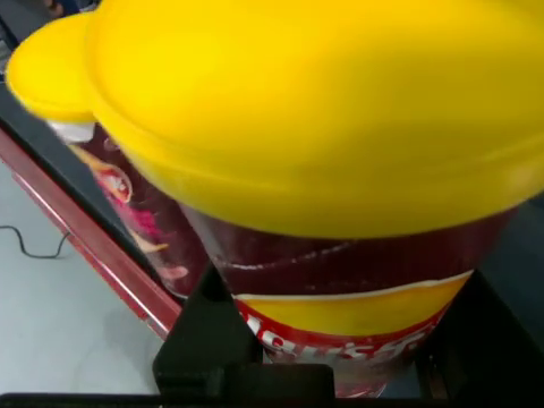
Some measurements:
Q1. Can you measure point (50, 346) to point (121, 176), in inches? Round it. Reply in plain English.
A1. They're about 55 inches apart.

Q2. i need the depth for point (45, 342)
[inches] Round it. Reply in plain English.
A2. That's 52 inches.

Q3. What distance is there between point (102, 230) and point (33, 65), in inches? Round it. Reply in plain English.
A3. About 9 inches apart.

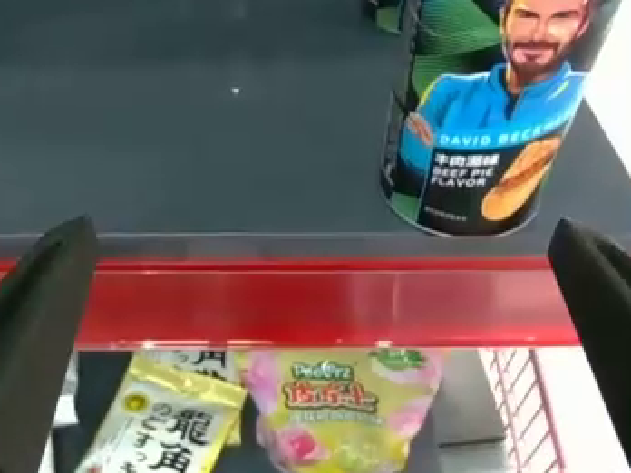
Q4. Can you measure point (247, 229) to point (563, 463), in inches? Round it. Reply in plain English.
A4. They're about 12 inches apart.

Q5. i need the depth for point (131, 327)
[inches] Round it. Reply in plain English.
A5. That's 9 inches.

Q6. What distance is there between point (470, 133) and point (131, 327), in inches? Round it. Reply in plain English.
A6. About 6 inches apart.

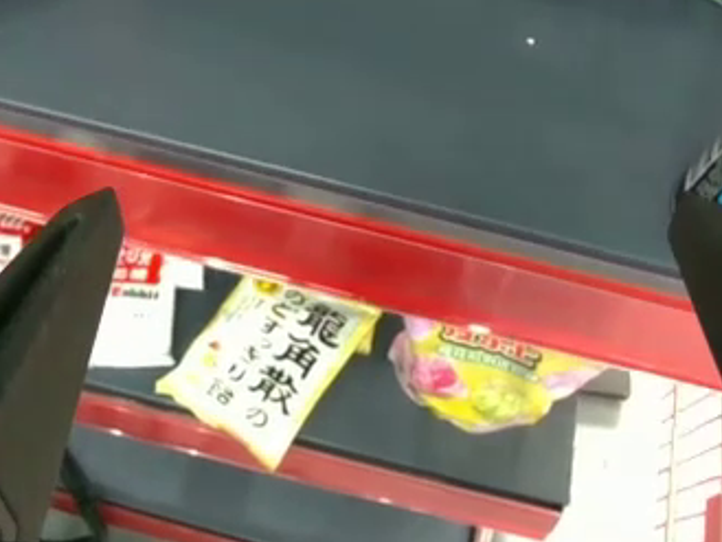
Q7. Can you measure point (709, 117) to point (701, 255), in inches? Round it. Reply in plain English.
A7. They're about 9 inches apart.

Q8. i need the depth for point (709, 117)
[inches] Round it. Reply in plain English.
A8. That's 12 inches.

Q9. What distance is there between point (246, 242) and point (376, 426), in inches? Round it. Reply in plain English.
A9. About 17 inches apart.

